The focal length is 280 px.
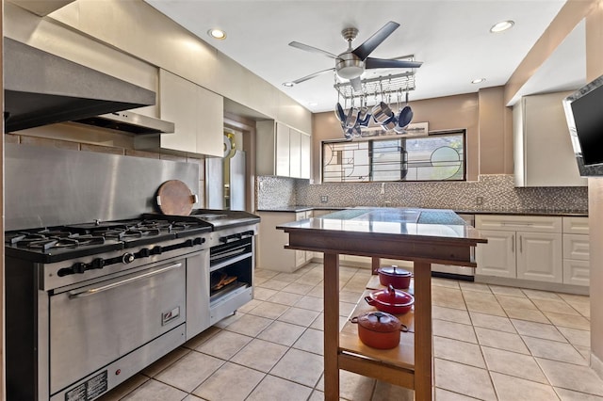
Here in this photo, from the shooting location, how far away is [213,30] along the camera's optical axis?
249 centimetres

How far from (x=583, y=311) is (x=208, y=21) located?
14.5 feet

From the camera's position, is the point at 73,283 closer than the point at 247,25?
Yes

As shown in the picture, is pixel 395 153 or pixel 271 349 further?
pixel 395 153

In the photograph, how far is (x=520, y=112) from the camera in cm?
343

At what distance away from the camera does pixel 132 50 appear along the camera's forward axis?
204 centimetres

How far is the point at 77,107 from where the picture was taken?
1478mm

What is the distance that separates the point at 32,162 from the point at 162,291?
112cm

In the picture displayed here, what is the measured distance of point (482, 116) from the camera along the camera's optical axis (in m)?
3.93

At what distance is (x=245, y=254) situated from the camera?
258 centimetres

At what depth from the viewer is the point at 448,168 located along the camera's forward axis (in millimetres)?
4320

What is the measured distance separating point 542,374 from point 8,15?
3.75 m

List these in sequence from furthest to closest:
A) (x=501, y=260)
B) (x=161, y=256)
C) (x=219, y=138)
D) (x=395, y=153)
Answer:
1. (x=395, y=153)
2. (x=501, y=260)
3. (x=219, y=138)
4. (x=161, y=256)

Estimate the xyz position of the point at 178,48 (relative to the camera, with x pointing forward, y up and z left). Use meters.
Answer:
(2.40, 1.32, 1.07)

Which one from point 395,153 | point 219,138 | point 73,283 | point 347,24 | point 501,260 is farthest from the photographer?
point 395,153

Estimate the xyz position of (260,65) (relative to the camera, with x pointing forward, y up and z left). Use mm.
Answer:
(3184, 1554, 471)

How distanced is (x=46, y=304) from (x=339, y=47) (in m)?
2.96

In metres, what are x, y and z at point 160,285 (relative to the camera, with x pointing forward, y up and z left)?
(1.77, -0.55, 0.90)

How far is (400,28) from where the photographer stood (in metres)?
2.46

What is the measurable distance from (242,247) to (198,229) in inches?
25.1

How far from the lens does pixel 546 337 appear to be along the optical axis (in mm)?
2246

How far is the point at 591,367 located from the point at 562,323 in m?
0.73

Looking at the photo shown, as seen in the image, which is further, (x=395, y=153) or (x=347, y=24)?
(x=395, y=153)
